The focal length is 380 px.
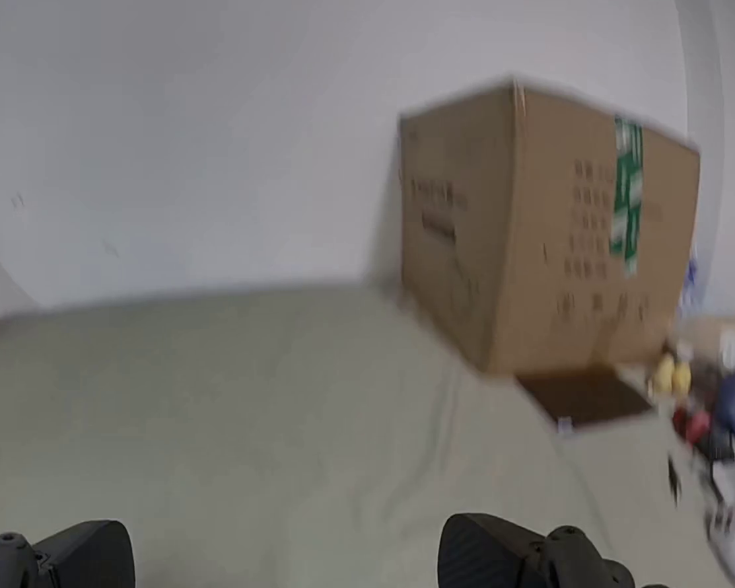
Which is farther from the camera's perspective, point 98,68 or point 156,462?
point 98,68

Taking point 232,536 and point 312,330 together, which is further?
point 312,330

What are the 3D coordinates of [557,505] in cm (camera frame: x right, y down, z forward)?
(25.7, 25.3, 39.6)

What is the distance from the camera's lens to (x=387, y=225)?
1158 mm

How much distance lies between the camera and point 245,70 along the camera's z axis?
0.926 metres

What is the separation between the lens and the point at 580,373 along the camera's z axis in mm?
698

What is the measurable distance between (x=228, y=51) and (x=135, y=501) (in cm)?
111.4

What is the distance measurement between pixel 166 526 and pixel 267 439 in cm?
19.1

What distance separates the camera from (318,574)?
0.997 ft

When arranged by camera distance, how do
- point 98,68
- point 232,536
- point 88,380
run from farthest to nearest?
point 98,68, point 88,380, point 232,536

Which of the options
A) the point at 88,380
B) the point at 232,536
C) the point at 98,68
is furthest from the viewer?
the point at 98,68

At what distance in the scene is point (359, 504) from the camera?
0.396 metres

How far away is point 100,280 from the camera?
1023 millimetres

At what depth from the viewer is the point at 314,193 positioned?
42.74 inches

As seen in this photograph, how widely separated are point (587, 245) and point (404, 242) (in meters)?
0.626

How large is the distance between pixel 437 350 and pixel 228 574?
22.78 inches

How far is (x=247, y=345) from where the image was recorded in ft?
2.474

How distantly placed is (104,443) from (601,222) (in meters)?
0.912

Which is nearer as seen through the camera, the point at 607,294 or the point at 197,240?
the point at 607,294

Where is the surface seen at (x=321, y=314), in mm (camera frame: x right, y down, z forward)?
(-114, 51, 925)

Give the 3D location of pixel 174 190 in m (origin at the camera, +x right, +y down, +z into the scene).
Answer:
(-0.555, -0.326, 0.996)

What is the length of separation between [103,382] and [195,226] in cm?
59.4

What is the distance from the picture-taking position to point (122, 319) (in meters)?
0.884
